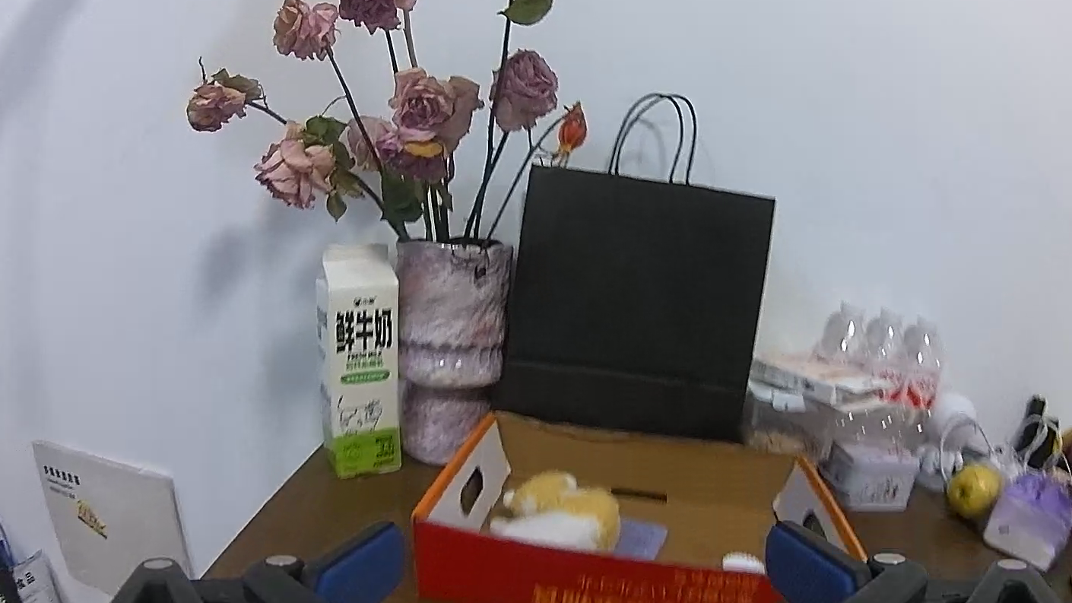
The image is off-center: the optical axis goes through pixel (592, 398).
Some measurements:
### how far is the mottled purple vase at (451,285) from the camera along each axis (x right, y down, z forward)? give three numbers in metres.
(-0.131, -0.098, 0.538)

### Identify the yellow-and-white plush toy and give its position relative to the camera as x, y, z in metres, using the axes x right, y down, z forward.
(-0.026, 0.097, 0.432)

